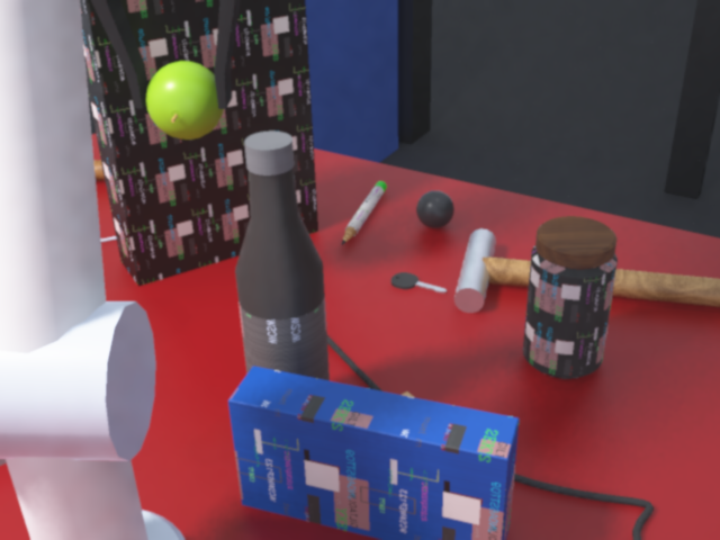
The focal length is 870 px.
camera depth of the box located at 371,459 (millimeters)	533
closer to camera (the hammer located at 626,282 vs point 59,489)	point 59,489
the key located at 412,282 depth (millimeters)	828
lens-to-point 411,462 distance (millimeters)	524
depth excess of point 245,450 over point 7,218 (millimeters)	181
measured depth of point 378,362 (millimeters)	729
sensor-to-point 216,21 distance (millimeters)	763
